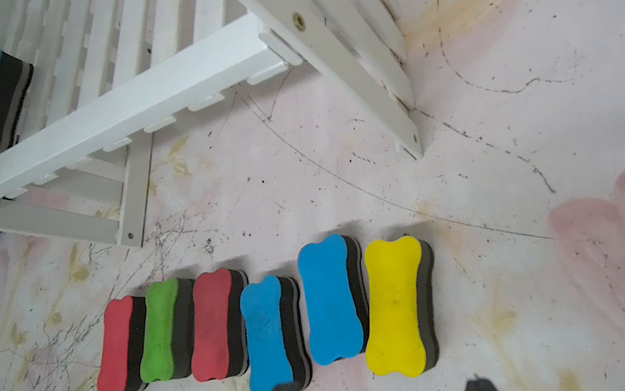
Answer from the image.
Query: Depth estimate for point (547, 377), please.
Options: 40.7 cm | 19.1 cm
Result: 19.1 cm
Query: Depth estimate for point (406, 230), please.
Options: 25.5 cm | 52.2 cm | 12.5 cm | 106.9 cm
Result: 25.5 cm
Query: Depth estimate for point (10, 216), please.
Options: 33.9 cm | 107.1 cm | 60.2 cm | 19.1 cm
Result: 33.9 cm
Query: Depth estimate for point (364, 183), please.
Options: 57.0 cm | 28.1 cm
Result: 28.1 cm
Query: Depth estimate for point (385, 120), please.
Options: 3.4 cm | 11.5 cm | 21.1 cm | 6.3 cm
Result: 21.1 cm
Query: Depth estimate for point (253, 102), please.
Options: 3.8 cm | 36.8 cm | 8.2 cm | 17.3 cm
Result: 36.8 cm
